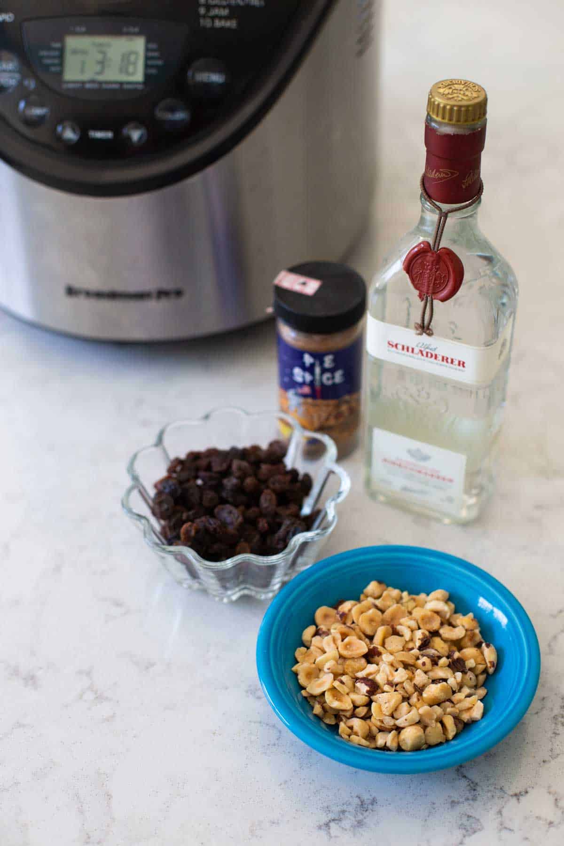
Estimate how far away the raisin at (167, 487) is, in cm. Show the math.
Endpoints: (154, 487), (179, 487)
True span ≈ 2.0 cm
Span in pixels = 179 − 154 = 25 px
Focal length ≈ 880 px
Distance from the camera = focal length × true span / span in pixels = 880 × 2.0 / 25 = 70.4 cm
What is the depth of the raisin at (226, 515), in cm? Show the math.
Endpoints: (216, 507), (241, 524)
True span ≈ 2.4 cm
Span in pixels = √((241 − 216)² + (524 − 507)²) = 30 px
Distance from the camera = focal length × true span / span in pixels = 880 × 2.4 / 30 = 70.4 cm
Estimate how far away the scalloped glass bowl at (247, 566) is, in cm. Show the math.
Endpoints: (121, 498), (345, 498)
True span ≈ 19.6 cm
Span in pixels = 345 − 121 = 224 px
Distance from the camera = focal length × true span / span in pixels = 880 × 19.6 / 224 = 77.0 cm
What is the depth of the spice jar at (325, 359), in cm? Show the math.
Endpoints: (340, 263), (340, 458)
True span ≈ 17.5 cm
Span in pixels = 458 − 263 = 195 px
Distance from the camera = focal length × true span / span in pixels = 880 × 17.5 / 195 = 79.0 cm
